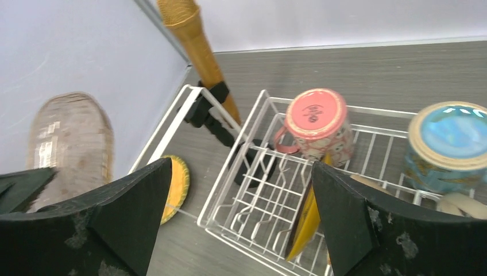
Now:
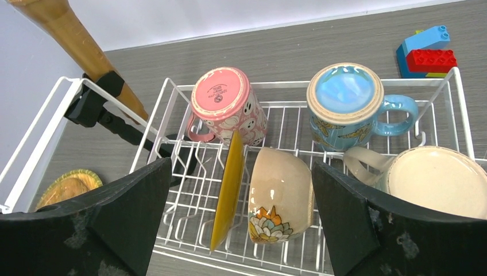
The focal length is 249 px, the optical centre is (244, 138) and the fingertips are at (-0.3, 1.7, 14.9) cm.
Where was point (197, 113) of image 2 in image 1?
[290, 129]
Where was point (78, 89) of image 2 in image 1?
[196, 97]
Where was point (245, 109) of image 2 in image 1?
[338, 133]
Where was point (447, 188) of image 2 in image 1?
out of view
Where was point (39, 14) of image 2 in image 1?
[182, 35]
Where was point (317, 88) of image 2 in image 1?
[424, 126]
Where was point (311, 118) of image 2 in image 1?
[409, 153]
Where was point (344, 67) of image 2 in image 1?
[462, 107]
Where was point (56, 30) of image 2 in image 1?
[189, 47]
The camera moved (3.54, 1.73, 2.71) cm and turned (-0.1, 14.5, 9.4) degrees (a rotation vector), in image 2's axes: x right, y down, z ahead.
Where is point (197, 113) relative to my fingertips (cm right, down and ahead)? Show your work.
Match in image 1: (290, 129)
Lens distortion: small
Corrected for the turn = (290, 129) rotated by (0.1, -14.5, -9.4) degrees = (225, 127)
Disparity in x = 225 − 197 = 28 px
Pixels from centre = 225 − 244 = -19 px
Depth = (focal length × move right − pixels from centre × move ahead) ÷ disparity = (249 × 3.54 − (-19) × 2.71) ÷ 28 = (881.46 − (-51.49)) ÷ 28 = 932.95 ÷ 28 = 33.3 cm
Right of the camera = (x − centre x) × depth ÷ focal length = (197 − 244) × 33.3 ÷ 249 = -6.3 cm
Down from the camera = (y − centre y) × depth ÷ focal length = (113 − 138) × 33.3 ÷ 249 = -3.3 cm
From the fingertips = (right, down, depth) − fingertips = (-6.3, -3.3, 33.3) − (-0.3, 1.7, 14.9) = (-6.0, -5.0, 18.4) cm
Between the fingers? no
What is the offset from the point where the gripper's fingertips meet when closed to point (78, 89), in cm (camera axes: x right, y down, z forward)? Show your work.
Match in image 1: (196, 97)
Lens distortion: small
Corrected for the turn = (196, 97) rotated by (0.1, -14.5, -9.4) degrees = (119, 107)
Disparity in x = 119 − 78 = 41 px
Pixels from centre = 119 − 244 = -125 px
Depth = (focal length × move right − pixels from centre × move ahead) ÷ disparity = (249 × 3.54 − (-125) × 2.71) ÷ 41 = (881.46 − (-338.75)) ÷ 41 = 1220.21 ÷ 41 = 29.8 cm
Right of the camera ≈ -20.1 cm
Down from the camera ≈ -5.9 cm
From the fingertips = (right, down, depth) − fingertips = (-20.1, -5.9, 29.8) − (-0.3, 1.7, 14.9) = (-19.8, -7.6, 14.9) cm
Between the fingers? no
